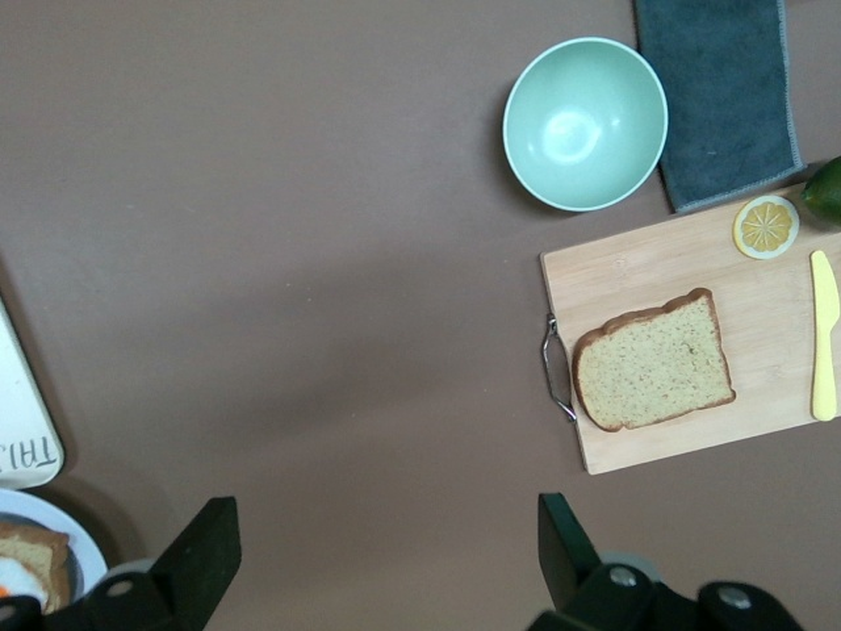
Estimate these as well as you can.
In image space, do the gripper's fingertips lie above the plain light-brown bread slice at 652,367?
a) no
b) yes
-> a)
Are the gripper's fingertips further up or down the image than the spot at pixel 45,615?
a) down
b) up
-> b)
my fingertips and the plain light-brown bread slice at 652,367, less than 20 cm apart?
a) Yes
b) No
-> b)
